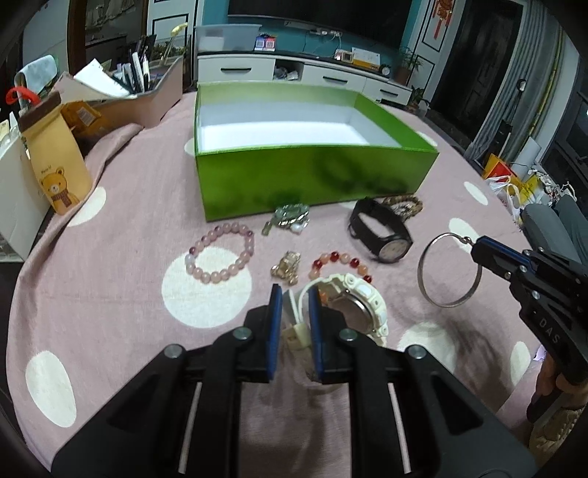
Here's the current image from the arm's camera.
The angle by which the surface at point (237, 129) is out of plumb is 87°.
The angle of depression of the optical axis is 51°.
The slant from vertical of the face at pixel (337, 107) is 1°.
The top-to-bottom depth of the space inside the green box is 71 mm.
